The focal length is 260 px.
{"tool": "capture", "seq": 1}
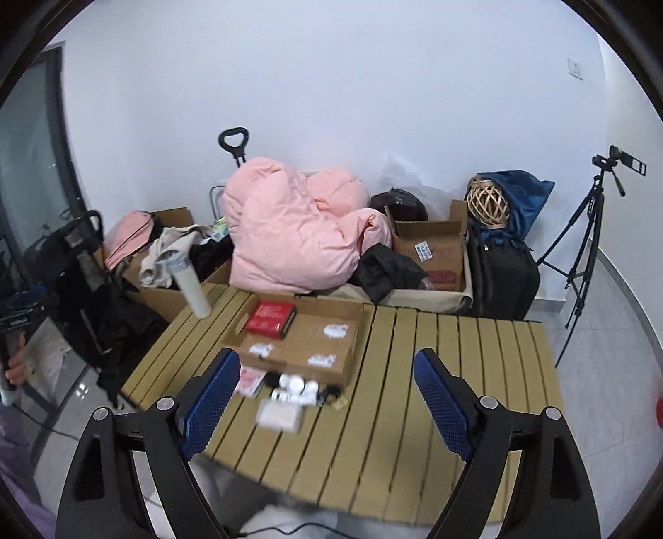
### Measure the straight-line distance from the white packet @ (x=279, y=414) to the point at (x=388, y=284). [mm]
~453 millimetres

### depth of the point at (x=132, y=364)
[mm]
~819 millimetres

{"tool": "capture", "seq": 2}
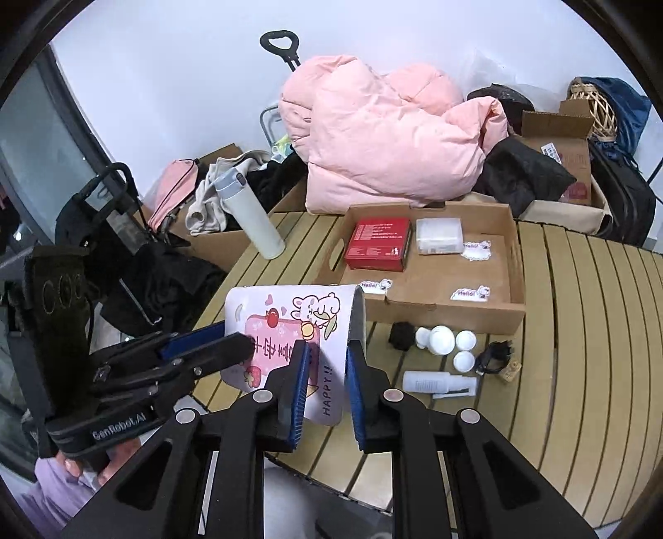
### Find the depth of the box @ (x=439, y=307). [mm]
~302 millimetres

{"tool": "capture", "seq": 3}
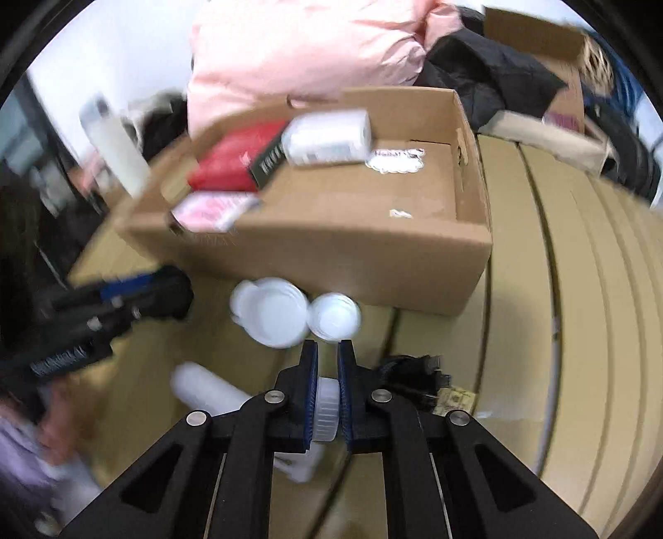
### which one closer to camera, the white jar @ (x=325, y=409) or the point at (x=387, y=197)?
the white jar @ (x=325, y=409)

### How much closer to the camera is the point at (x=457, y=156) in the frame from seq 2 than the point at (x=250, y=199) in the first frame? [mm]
356 millimetres

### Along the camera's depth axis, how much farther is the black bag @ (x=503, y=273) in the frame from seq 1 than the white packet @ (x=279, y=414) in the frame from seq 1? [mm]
~267 millimetres

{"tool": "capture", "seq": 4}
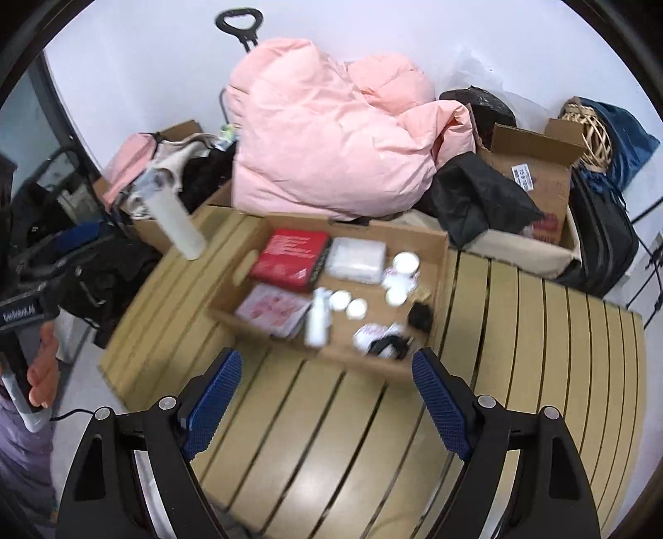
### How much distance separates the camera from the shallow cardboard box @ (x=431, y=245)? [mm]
~368 millimetres

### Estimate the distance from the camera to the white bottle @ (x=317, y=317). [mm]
~357 millimetres

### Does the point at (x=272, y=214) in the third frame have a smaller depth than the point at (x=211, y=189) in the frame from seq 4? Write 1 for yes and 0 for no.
1

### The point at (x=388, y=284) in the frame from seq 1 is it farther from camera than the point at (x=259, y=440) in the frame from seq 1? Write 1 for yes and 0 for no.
1

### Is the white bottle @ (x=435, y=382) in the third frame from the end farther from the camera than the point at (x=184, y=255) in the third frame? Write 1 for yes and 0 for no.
1

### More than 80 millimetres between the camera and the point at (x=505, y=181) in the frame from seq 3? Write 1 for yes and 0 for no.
1

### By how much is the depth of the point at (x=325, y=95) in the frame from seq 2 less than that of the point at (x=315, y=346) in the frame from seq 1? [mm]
177 millimetres

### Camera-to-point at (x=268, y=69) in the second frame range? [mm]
~777 millimetres

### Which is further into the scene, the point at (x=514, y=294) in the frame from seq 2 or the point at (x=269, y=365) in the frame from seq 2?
the point at (x=514, y=294) in the frame from seq 2

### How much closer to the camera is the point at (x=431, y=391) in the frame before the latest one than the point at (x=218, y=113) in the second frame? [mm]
928 millimetres

